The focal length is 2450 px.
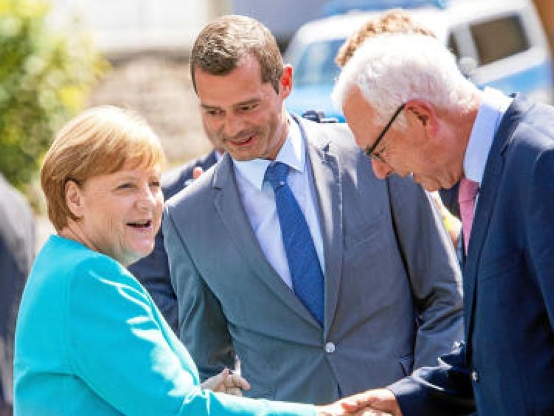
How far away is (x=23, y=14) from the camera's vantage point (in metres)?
24.9

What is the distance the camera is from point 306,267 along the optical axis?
23.3 feet

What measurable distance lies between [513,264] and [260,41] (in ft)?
6.13

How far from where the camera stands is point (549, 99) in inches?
1208

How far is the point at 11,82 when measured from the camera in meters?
25.0

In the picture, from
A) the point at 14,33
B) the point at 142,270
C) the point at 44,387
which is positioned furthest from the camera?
the point at 14,33

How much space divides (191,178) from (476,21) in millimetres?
20031

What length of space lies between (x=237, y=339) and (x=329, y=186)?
575mm

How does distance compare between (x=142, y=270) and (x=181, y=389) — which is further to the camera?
(x=142, y=270)

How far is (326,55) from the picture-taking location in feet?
87.8

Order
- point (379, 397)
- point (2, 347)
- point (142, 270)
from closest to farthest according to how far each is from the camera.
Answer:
point (379, 397) → point (142, 270) → point (2, 347)

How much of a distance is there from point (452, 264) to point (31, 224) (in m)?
4.85

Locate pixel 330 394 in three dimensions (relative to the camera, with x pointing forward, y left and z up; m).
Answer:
(7.14, -0.15, -0.54)

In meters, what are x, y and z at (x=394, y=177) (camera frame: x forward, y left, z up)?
(7.25, -0.35, 0.09)

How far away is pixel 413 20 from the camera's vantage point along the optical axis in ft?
28.8

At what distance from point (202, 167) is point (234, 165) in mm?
1396

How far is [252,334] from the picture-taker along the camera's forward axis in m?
7.28

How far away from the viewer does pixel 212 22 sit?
7209 mm

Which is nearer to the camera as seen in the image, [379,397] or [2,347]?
[379,397]

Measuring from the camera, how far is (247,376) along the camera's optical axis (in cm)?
736

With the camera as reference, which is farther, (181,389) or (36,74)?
(36,74)

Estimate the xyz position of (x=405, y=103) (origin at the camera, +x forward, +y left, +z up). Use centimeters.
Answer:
(581, -30, 25)

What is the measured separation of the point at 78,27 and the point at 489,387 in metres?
21.4
